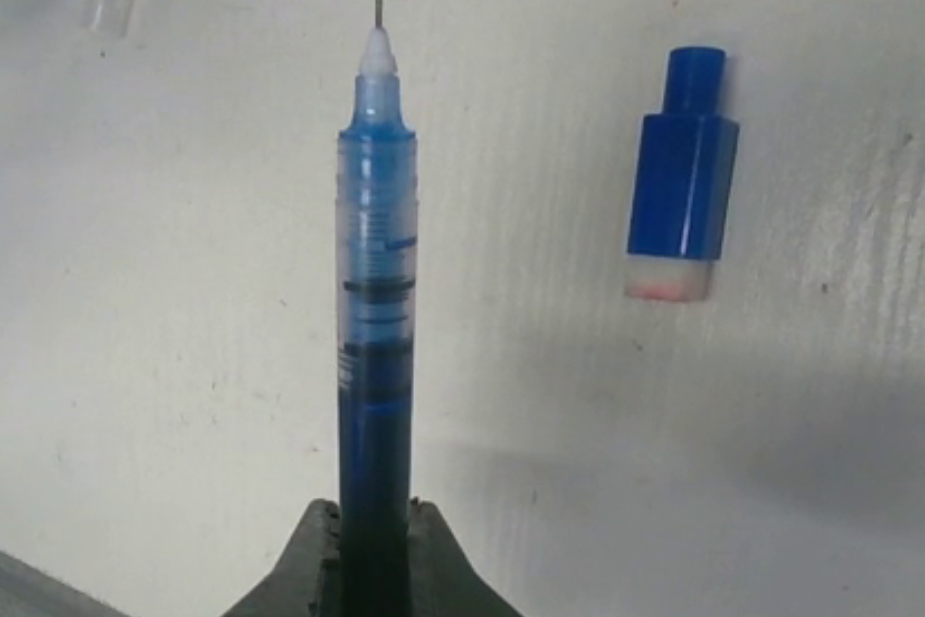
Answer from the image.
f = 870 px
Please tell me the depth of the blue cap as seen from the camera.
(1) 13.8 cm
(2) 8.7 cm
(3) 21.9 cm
1
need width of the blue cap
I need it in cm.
1.6 cm.
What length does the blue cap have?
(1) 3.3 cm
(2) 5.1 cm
1
